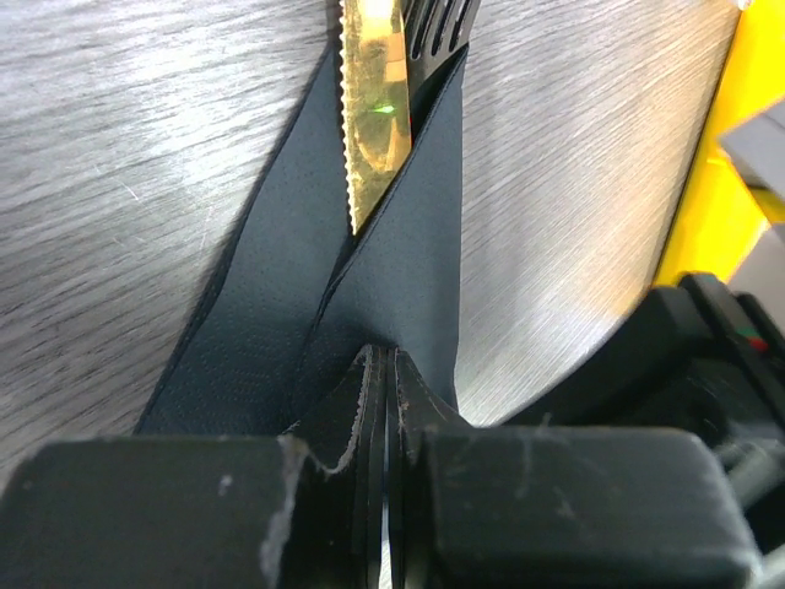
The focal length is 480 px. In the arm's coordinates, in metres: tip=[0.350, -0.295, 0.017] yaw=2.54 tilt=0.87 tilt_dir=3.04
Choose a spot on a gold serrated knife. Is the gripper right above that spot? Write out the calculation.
Gold serrated knife: pixel (374, 109)
Going straight down, the gripper lands at: (368, 347)
Gap right in the image ≈ -0.001 m
Gap up in the image ≈ 0.072 m
Image right, in the arm's axes = (cos(yaw), sin(yaw)) = (cos(2.54), sin(2.54)) = (-0.824, 0.566)
Image up, in the arm's axes = (-sin(yaw), cos(yaw)) = (-0.566, -0.824)
Move = gap right * image right + gap up * image up = -0.001 * (-0.824, 0.566) + 0.072 * (-0.566, -0.824) = (-0.040, -0.060) m
Target = tip + move = (0.350, -0.295) + (-0.040, -0.060) = (0.310, -0.355) m
Distance to move = sqrt((-0.040)^2 + (-0.060)^2) = 0.072 m
Lined up (within 0.02 m)? 0.072 >= 0.02, so no
